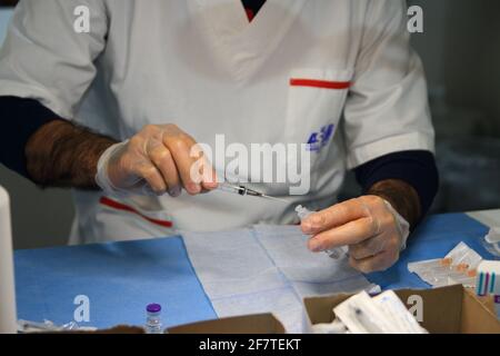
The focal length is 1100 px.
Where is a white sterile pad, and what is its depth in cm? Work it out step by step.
Location: (267, 270)
Edge pixels: (189, 257), (371, 286)
Apparent size = sqrt((371 - 189)^2 + (286 - 257)^2) = 184 px
Physical size ≈ 22.9 cm
Distance from the camera = focal length * physical size / apparent size = 1100 * 22.9 / 184 = 136.9 cm
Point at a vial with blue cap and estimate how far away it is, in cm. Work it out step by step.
Location: (153, 319)
Edge pixels: (153, 304), (153, 333)
Apparent size = 333 - 304 = 29 px
Physical size ≈ 3.2 cm
Distance from the camera = focal length * physical size / apparent size = 1100 * 3.2 / 29 = 121.4 cm
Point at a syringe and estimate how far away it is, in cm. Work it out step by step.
Location: (247, 191)
Edge pixels: (219, 185), (288, 203)
Apparent size = sqrt((288 - 219)^2 + (203 - 185)^2) = 71 px
Physical size ≈ 8.7 cm
Distance from the camera = focal length * physical size / apparent size = 1100 * 8.7 / 71 = 134.8 cm
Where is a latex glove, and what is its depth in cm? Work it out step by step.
Location: (156, 165)
Edge pixels: (98, 167), (208, 162)
Apparent size = sqrt((208 - 98)^2 + (167 - 162)^2) = 110 px
Physical size ≈ 13.1 cm
Distance from the camera = focal length * physical size / apparent size = 1100 * 13.1 / 110 = 131.0 cm
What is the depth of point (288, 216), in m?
1.574
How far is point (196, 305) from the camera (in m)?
1.282
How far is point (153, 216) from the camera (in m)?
1.541
